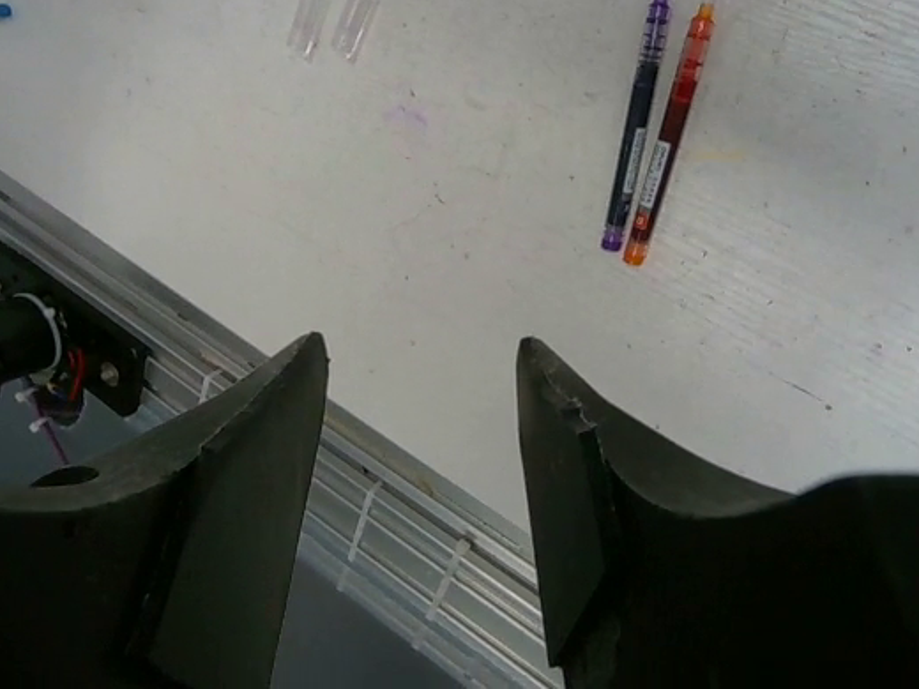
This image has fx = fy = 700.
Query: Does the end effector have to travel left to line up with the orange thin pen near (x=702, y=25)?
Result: no
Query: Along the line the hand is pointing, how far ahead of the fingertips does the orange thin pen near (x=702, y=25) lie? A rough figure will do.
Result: 18 centimeters
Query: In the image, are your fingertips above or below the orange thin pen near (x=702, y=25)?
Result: below
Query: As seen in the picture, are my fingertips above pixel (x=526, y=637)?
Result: yes
